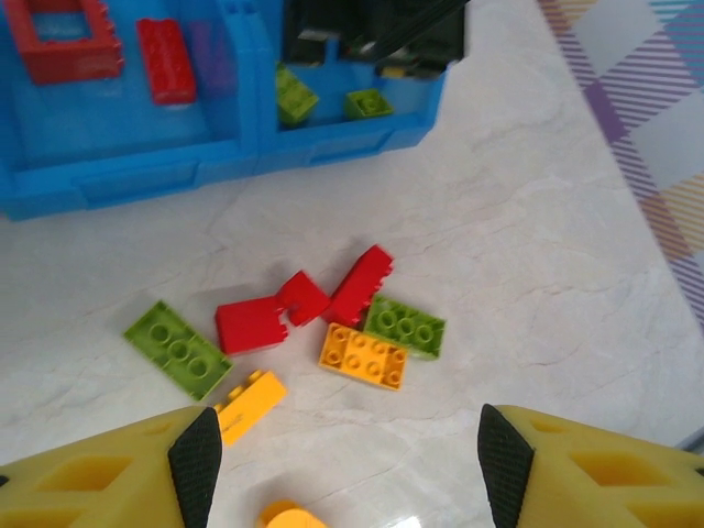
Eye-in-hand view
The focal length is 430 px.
Left/right direction to push the red brick at (x=167, y=61) to the orange brick at (x=363, y=358): right.
Considering only the image's vertical axis, the way the red brick at (x=167, y=61) lies from the green brick at (x=178, y=349) is up.
If the robot picked up the green brick at (x=178, y=349), it would carry it to the orange brick at (x=363, y=358) by moving it to the right in the frame.
The way the red brick at (x=167, y=61) must go, vertically in the frame, to land at the orange brick at (x=363, y=358) is down.
